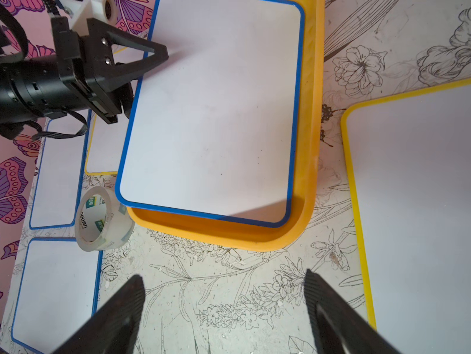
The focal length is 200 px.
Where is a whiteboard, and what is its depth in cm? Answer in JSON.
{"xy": [207, 160], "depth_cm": 22.0}
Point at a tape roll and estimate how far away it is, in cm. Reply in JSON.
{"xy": [111, 236], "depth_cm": 33.3}
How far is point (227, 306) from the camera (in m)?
0.258
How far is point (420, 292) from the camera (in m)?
0.181
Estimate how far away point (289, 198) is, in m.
0.192
